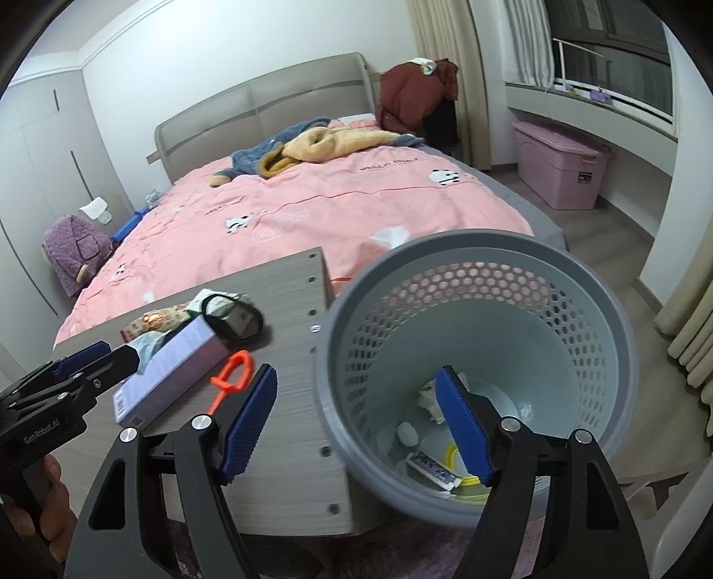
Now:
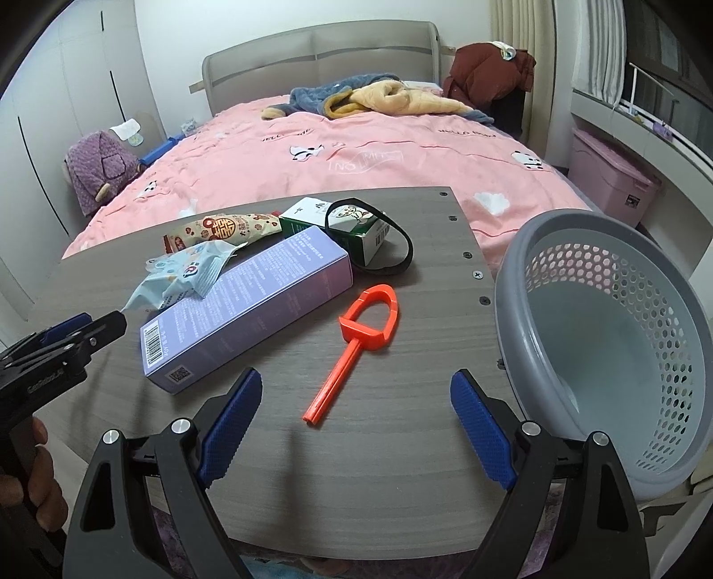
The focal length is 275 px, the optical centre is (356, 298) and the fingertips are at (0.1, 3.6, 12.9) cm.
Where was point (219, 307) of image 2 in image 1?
[150, 379]
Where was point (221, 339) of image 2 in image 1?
[154, 397]
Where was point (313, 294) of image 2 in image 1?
[202, 363]
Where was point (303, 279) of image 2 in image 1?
[190, 356]
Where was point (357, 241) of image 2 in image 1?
[224, 322]
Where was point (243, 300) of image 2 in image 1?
[161, 373]
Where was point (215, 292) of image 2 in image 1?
[148, 369]
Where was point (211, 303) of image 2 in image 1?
[146, 376]
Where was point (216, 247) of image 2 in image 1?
[150, 337]
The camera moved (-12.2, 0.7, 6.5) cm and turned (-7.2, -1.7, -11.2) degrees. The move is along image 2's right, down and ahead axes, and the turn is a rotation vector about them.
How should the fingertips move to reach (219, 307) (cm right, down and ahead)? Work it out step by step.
Same point in image 1: (150, 379)
Lens distortion: too large to triangulate
Estimated depth ≈ 15.1 cm
Right of the camera ≈ -8.3 cm
Down from the camera ≈ 0.6 cm
Offset = (right, down, depth) - fingertips = (-8.3, 0.6, 15.1) - (0.1, 3.6, 12.9) = (-8.4, -3.0, 2.2) cm
Would the fingertips close on that exact spot? no
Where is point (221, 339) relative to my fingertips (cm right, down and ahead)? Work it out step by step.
Same point in image 1: (154, 397)
Lens distortion: too large to triangulate
Estimated depth ≈ 14.7 cm
Right of the camera ≈ -8.0 cm
Down from the camera ≈ 2.4 cm
Offset = (right, down, depth) - fingertips = (-8.0, 2.4, 14.7) - (0.1, 3.6, 12.9) = (-8.1, -1.2, 1.8) cm
Would the fingertips close on that exact spot? no
